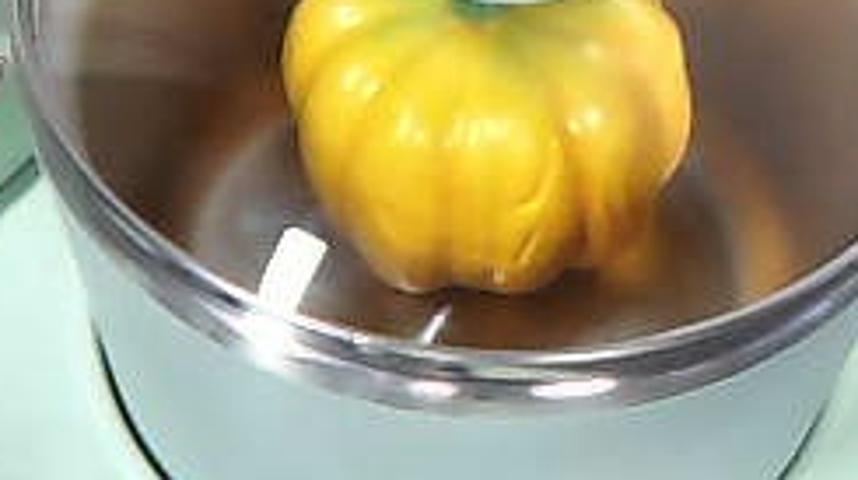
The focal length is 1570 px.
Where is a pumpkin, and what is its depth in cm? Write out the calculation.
Location: (495, 145)
Opposite edges: (296, 112), (688, 126)
Apparent size = sqrt((688 - 296)^2 + (126 - 112)^2) = 392 px
True size ≈ 7.6 cm
Depth = focal length * true size / apparent size = 1570 * 7.6 / 392 = 30.4 cm
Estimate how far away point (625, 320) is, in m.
0.307
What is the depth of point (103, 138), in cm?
26.8
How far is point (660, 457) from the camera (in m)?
0.245
